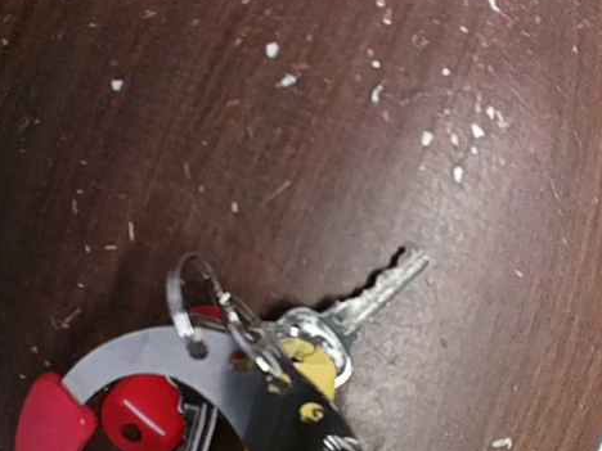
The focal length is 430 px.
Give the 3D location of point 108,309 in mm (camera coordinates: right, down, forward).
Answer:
(-49, 20, 101)

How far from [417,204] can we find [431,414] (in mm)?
60

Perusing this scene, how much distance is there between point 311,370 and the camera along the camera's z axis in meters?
0.10

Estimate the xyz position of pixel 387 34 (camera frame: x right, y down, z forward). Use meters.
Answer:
(0.024, -0.055, 0.114)

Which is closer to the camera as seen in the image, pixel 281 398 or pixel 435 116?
pixel 281 398

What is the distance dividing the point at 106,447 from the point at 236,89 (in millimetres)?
102

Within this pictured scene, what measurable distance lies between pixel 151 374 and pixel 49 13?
0.338ft

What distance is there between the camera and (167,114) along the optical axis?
10.5 cm

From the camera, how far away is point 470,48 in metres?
0.12

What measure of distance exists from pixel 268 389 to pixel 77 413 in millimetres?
52

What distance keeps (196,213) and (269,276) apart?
2.4cm

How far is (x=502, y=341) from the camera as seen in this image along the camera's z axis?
116 millimetres

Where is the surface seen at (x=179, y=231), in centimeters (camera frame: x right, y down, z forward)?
(-3.0, 0.1, 10.4)

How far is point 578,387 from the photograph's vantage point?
4.75 inches

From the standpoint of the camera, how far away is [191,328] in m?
0.09

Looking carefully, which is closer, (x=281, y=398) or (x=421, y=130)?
(x=281, y=398)

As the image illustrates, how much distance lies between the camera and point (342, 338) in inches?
4.27

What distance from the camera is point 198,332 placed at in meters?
0.09

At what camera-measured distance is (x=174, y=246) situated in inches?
4.10

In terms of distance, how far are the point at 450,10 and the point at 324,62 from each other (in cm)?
4.6
